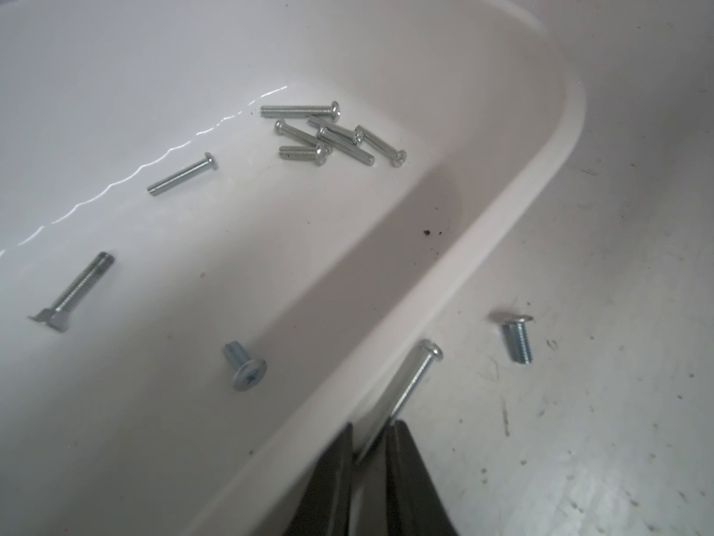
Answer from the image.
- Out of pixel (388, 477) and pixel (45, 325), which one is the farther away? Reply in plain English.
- Of pixel (388, 477) and pixel (45, 325), the camera is farther from pixel (45, 325).
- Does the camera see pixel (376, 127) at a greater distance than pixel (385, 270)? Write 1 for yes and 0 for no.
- 1
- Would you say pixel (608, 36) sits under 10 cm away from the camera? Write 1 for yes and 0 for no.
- 0
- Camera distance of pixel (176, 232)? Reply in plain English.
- The distance from the camera to pixel (176, 232) is 13.7 cm.
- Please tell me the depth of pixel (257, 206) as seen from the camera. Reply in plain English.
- From where the picture was taken, pixel (257, 206) is about 14.2 cm away.
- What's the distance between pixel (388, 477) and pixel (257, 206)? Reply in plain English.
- The direct distance between pixel (388, 477) and pixel (257, 206) works out to 11.4 cm.
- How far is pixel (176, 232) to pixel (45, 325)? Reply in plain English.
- Straight-line distance, pixel (176, 232) to pixel (45, 325): 5.6 cm.
